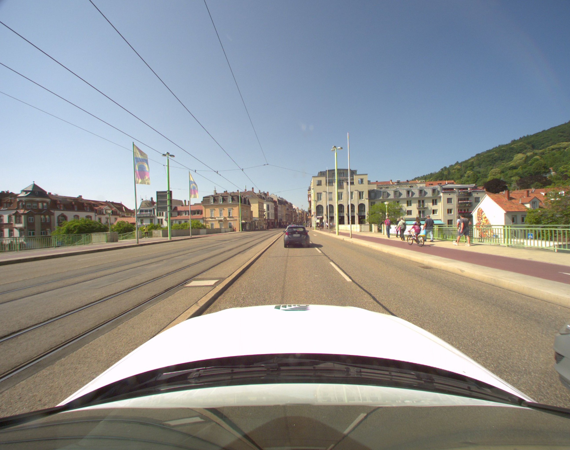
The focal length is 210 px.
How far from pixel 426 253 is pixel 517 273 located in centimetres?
374

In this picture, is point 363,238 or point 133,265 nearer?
point 133,265

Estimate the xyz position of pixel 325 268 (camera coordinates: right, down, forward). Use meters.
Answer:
(1.26, 1.54, 7.44)

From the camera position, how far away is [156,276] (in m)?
6.48

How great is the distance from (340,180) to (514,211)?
36.4 metres

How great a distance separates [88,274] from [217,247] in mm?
7788

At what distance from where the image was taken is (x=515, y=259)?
7.12 metres

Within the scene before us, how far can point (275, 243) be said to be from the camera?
17.9m

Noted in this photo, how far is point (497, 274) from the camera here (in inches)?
211

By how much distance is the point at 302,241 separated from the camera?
13.9 metres

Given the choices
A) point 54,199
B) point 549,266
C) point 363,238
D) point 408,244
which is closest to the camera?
point 549,266

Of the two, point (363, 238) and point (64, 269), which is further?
point (363, 238)

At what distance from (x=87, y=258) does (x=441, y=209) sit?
67.3m

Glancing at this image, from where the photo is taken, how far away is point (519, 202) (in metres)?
43.3

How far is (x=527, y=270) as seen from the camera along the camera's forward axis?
5.55 meters

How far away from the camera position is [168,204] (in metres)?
26.5

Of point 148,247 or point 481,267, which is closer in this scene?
point 481,267

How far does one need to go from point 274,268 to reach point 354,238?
45.7ft

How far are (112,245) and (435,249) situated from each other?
986 inches

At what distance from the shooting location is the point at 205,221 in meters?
63.2

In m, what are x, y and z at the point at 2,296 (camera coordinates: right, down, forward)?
(-6.45, 1.61, 4.80)

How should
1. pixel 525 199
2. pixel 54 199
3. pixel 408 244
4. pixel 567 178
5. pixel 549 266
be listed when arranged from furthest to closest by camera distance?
1. pixel 54 199
2. pixel 525 199
3. pixel 567 178
4. pixel 408 244
5. pixel 549 266

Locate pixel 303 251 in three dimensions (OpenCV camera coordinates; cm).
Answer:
(85, 156, 1221)
